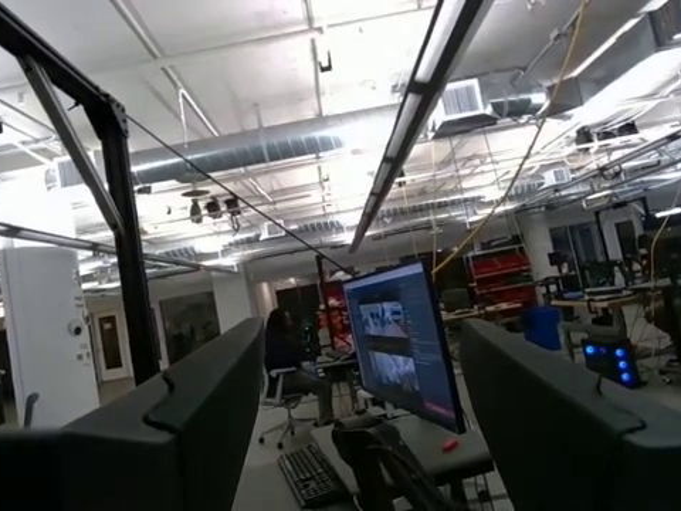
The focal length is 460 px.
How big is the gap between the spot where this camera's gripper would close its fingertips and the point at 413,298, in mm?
1206

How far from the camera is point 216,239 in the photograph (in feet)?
19.945

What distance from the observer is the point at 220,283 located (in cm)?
605.2

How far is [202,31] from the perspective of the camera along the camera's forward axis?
10.868ft

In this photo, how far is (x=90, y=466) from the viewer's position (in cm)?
3.9

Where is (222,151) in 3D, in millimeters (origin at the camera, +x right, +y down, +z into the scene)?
(-1266, -1109, 4842)

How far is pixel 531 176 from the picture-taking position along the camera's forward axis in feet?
20.798

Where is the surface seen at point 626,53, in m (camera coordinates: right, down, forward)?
(2.795, -1.980, 4.604)

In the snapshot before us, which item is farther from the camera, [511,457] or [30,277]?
[30,277]

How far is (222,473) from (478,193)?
21.639 ft

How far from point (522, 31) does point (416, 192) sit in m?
2.426

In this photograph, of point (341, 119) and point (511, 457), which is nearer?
point (511, 457)

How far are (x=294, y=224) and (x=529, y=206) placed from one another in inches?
127.81

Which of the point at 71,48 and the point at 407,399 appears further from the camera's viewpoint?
the point at 71,48

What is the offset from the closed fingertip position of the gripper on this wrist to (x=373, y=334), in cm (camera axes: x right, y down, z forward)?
(10.8, 25.5, 149.3)

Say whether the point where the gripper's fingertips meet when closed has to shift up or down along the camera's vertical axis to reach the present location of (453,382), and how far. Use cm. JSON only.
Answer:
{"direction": "down", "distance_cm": 30.4}

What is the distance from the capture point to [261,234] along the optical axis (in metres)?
6.166

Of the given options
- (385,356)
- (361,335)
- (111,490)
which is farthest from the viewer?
(361,335)

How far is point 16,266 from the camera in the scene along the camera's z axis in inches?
162.97

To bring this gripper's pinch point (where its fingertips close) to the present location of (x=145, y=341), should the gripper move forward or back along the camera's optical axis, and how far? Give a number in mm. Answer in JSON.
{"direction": "forward", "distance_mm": 637}

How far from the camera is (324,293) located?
19.690 ft

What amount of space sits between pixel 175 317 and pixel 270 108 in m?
2.958

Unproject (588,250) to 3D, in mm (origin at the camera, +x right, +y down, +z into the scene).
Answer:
(3332, -65, 6324)

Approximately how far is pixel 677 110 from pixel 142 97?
612.0cm

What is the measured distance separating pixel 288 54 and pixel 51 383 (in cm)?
358.7

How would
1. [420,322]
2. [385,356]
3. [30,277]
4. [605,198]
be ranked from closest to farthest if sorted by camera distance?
[420,322], [385,356], [30,277], [605,198]

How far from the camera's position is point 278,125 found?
489.0cm
